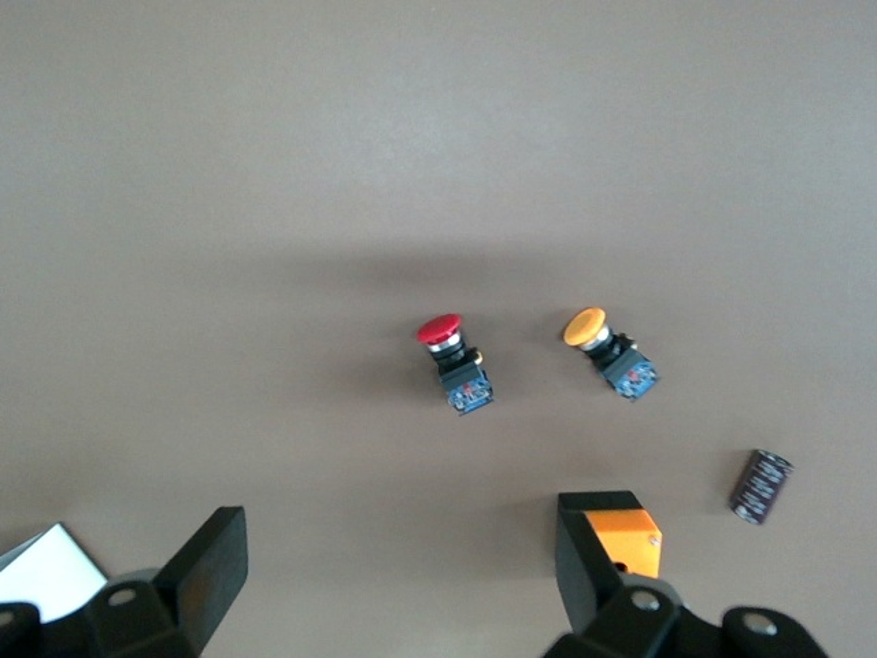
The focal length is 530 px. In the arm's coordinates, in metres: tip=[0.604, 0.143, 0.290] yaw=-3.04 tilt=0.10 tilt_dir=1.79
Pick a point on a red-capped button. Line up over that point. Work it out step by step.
Red-capped button: pixel (440, 328)
Where the gripper would land: (420, 332)
Offset right in the picture ≈ 0.015 m
Offset up in the picture ≈ 0.003 m
Picture right, in the arm's axes = (cos(yaw), sin(yaw)) = (cos(-3.04), sin(-3.04)) = (-0.995, -0.101)
Picture up, in the arm's axes = (-sin(yaw), cos(yaw)) = (0.101, -0.995)
Move = offset right × picture right + offset up × picture up = 0.015 × (-0.995, -0.101) + 0.003 × (0.101, -0.995) = (-0.015, -0.005) m
New position = tip + move = (0.604, 0.143) + (-0.015, -0.005) = (0.589, 0.138) m
Length of the move = √((-0.015)² + (-0.005)²) = 0.016 m
Lined up to begin with (within 0.02 m)? 0.016 < 0.02, so yes
